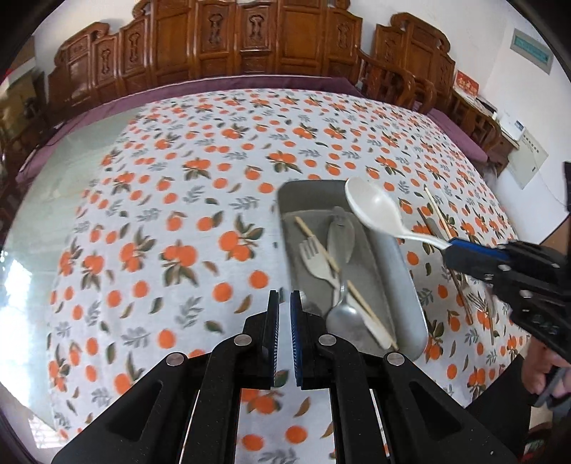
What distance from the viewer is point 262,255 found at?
249 millimetres

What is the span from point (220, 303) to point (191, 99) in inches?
22.12

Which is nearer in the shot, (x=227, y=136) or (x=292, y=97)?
(x=227, y=136)

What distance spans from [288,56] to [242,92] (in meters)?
0.71

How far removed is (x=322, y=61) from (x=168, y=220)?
1.24m

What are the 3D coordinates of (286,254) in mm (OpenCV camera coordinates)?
(2, 13, 250)

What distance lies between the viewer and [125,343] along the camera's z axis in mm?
174

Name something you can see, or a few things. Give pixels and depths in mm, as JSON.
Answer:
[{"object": "chopstick", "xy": [335, 268], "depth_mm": 240}, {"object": "cream fork", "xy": [316, 260], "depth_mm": 234}, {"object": "grey metal tray", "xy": [399, 264], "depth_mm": 207}, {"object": "metal spoon", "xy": [344, 315], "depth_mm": 218}]

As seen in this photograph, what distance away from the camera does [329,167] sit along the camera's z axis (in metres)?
0.34

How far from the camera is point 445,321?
22.1 cm

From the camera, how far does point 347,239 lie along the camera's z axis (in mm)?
249

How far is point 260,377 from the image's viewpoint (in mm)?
67

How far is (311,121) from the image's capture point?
42.9cm

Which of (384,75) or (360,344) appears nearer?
(360,344)

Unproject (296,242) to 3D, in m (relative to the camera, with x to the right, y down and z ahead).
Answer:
(0.013, -0.001, 0.259)

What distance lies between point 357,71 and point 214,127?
1.08 meters

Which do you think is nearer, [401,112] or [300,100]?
[300,100]

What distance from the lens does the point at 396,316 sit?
21.5 centimetres
